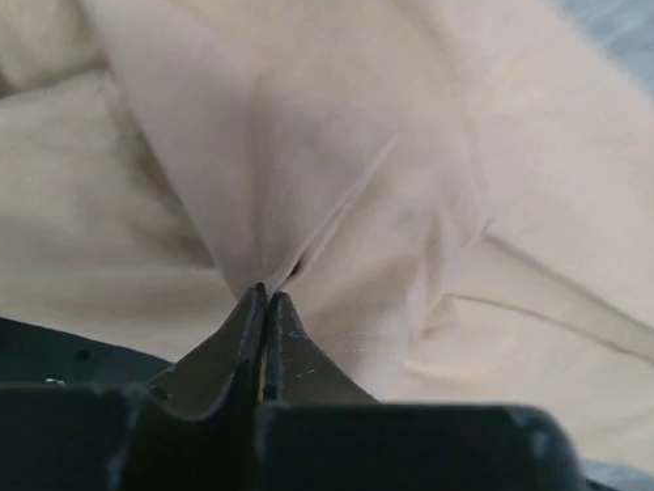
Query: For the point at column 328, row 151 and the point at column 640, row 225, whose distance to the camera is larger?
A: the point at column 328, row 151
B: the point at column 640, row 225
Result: B
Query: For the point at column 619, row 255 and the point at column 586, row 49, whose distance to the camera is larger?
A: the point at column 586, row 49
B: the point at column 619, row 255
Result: B
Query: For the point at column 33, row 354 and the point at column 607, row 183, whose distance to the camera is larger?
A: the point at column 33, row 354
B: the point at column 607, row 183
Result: B
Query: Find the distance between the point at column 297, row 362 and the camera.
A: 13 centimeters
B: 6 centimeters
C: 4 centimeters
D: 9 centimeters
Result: D
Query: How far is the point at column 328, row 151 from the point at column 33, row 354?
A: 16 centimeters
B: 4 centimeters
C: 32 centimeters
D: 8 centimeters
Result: A
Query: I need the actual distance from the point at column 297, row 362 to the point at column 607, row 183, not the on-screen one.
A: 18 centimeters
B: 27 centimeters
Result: B
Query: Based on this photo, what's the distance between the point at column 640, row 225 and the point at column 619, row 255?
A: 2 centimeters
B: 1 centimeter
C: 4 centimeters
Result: A
